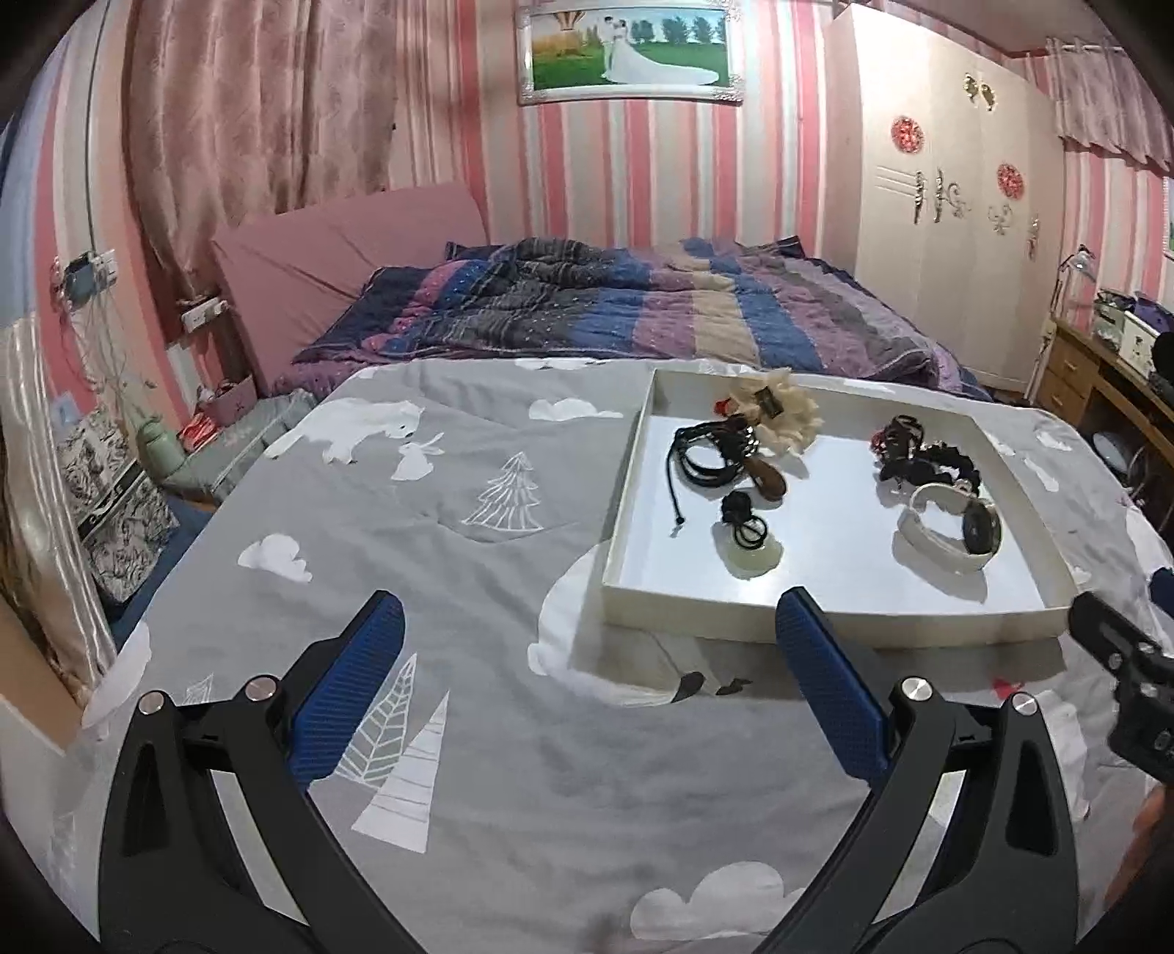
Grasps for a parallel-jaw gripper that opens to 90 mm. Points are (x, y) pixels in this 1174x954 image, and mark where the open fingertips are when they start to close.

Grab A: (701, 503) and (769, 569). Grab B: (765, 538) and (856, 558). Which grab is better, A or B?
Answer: A

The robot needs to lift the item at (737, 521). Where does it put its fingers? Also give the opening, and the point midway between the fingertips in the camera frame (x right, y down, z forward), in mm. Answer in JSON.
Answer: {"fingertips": [[696, 519], [791, 542]], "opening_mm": 62, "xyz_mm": [97, 38, 265]}

